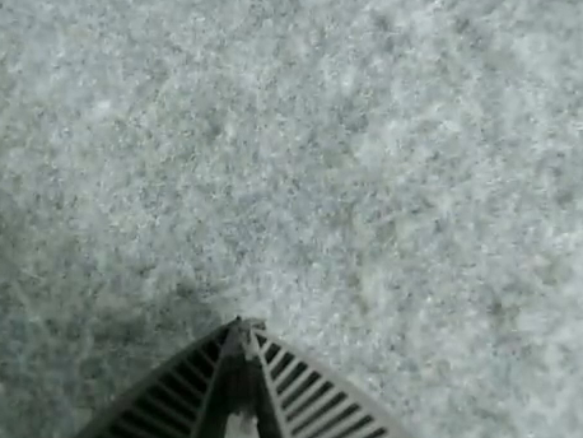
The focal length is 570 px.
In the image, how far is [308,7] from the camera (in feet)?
0.515

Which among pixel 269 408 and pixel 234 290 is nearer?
pixel 269 408

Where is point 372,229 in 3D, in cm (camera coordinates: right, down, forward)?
(2.0, 0.3, 14.4)

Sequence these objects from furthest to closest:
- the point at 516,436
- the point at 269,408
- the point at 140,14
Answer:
1. the point at 140,14
2. the point at 516,436
3. the point at 269,408

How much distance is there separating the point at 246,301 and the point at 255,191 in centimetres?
2.8

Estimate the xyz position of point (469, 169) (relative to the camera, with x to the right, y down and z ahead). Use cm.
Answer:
(4.4, -1.2, 14.5)

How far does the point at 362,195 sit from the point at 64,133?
0.081m

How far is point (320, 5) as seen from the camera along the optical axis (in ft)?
0.514

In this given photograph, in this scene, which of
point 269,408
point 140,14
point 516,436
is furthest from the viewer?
point 140,14

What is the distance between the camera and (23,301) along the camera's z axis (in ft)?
0.478

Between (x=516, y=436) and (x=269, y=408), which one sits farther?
(x=516, y=436)

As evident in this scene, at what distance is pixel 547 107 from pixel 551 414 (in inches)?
2.93

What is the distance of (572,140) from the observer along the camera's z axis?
0.145m

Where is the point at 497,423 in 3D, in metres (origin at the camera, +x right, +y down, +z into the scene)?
(0.048, 0.048, 0.133)

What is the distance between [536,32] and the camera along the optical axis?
151 millimetres

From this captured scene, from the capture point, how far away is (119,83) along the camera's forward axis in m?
0.156

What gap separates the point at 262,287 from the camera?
0.468 feet

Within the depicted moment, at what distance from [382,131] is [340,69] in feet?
0.066

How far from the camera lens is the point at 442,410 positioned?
0.441 feet

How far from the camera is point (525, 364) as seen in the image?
13.5 cm

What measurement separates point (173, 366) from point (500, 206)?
0.087 meters

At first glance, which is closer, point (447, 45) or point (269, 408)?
point (269, 408)

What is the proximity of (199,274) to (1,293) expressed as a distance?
0.052 m
